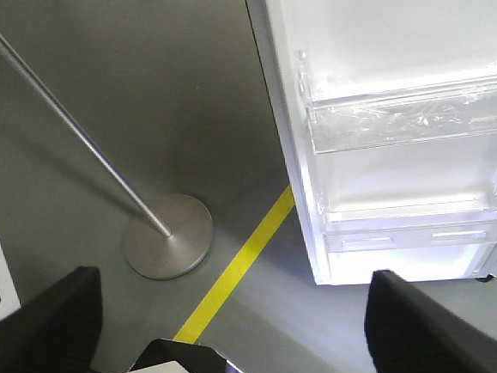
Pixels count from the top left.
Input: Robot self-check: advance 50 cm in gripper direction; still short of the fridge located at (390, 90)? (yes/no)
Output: No.
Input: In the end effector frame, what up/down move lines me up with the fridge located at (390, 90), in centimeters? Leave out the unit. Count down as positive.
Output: -0.9
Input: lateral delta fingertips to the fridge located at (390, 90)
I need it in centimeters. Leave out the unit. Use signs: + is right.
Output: +17.2
